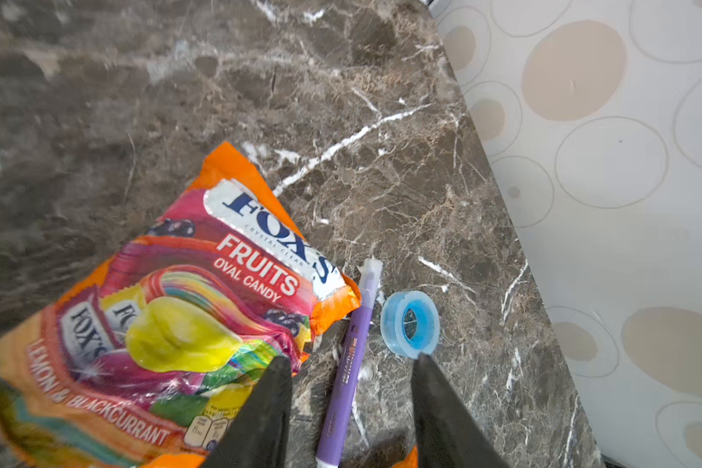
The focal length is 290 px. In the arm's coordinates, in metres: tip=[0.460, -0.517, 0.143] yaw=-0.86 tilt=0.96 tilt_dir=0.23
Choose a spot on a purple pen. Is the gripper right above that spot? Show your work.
Purple pen: pixel (344, 389)
Where the gripper would land: (253, 347)
Offset right in the picture ≈ 0.062 m
Offset up in the picture ≈ -0.027 m
Picture right, in the arm's axes = (cos(yaw), sin(yaw)) = (cos(-0.86), sin(-0.86)) = (0.652, -0.758)
Picture up, in the arm's axes = (-sin(yaw), cos(yaw)) = (0.758, 0.652)
Move = offset right × picture right + offset up × picture up = 0.062 × (0.652, -0.758) + (-0.027) × (0.758, 0.652) = (0.020, -0.065) m
Goal = tip + move = (0.460, -0.517) + (0.020, -0.065) = (0.480, -0.582) m
Distance to move = √(0.020² + (-0.065)²) = 0.068 m
Lined up (within 0.02 m)? 0.068 ≥ 0.02, so no
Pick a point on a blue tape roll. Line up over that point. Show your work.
Blue tape roll: pixel (409, 324)
Where the gripper would land: (253, 347)
Offset right in the picture ≈ 0.123 m
Offset up in the picture ≈ 0.011 m
Picture right, in the arm's axes = (cos(yaw), sin(yaw)) = (cos(-0.86), sin(-0.86)) = (0.652, -0.758)
Picture up, in the arm's axes = (-sin(yaw), cos(yaw)) = (0.758, 0.652)
Move = offset right × picture right + offset up × picture up = 0.123 × (0.652, -0.758) + 0.011 × (0.758, 0.652) = (0.089, -0.086) m
Goal = tip + move = (0.460, -0.517) + (0.089, -0.086) = (0.549, -0.603) m
Distance to move = √(0.089² + (-0.086)²) = 0.124 m
Lined up before moving (within 0.02 m)? 0.124 ≥ 0.02, so no
